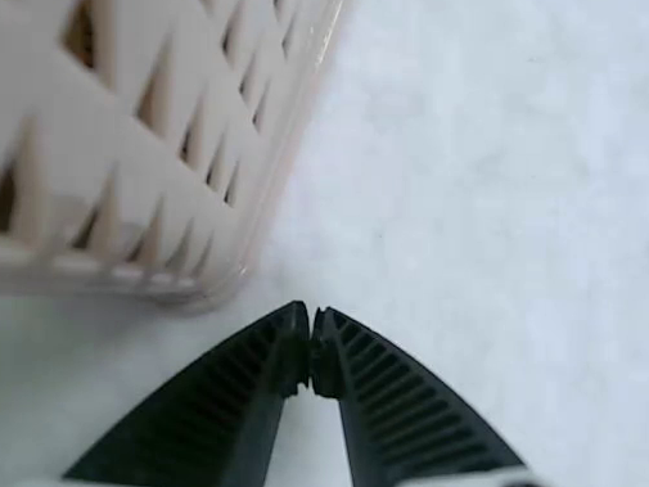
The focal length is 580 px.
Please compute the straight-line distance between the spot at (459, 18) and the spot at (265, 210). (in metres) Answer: 0.069 m.
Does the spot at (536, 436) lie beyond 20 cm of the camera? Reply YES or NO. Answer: NO.
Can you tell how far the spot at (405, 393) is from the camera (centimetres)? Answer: 9.6 cm.
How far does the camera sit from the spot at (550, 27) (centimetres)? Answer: 14.6 cm.
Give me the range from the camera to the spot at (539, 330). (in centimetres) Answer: 13.9 cm.
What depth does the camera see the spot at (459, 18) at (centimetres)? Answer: 14.6 cm.
